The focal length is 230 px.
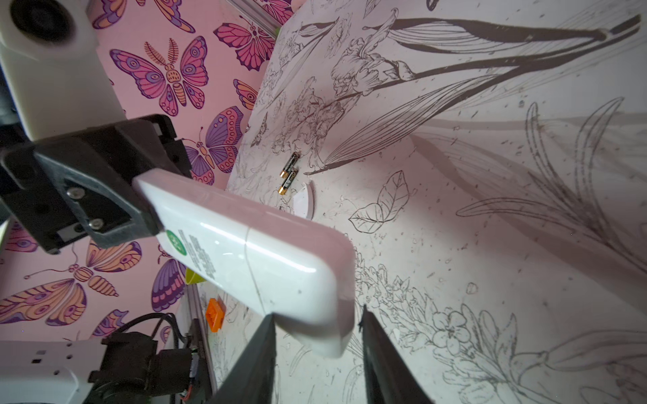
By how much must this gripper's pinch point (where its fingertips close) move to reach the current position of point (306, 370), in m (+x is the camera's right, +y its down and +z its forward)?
(-0.010, 0.102, 0.119)

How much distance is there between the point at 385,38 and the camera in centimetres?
25.6

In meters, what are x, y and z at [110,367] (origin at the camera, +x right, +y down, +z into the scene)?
(-0.302, 0.234, 0.332)

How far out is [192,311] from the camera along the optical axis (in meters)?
0.56

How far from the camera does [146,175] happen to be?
122 mm

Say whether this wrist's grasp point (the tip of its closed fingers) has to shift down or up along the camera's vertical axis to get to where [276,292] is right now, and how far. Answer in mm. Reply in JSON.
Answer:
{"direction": "up", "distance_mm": 19}

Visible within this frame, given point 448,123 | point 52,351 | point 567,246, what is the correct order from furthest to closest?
point 52,351
point 448,123
point 567,246

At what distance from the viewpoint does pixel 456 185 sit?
0.15 m

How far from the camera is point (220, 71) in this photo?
64.6cm

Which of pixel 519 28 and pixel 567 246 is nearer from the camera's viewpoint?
pixel 567 246

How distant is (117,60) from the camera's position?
52.9cm

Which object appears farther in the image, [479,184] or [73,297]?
[73,297]

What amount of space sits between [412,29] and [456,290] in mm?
227

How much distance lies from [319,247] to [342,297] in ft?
0.05

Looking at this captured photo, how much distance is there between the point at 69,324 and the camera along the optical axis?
0.56 meters

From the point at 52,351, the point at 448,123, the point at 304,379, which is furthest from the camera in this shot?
the point at 52,351

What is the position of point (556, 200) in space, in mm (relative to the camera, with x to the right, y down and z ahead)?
(119, 2, 113)

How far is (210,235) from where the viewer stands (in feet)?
0.30

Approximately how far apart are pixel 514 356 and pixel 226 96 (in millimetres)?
748

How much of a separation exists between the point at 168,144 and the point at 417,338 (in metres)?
0.23

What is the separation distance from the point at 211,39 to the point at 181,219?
0.71m

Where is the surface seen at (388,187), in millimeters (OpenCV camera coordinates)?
(61, -7, 197)

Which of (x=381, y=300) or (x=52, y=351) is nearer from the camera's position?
(x=381, y=300)

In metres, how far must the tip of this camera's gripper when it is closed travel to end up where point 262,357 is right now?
0.03

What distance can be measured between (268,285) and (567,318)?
13.1 cm

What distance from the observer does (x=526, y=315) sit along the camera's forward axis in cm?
11.1

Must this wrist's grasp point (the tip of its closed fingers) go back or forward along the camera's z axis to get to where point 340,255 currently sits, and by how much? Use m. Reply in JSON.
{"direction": "back", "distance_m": 0.025}
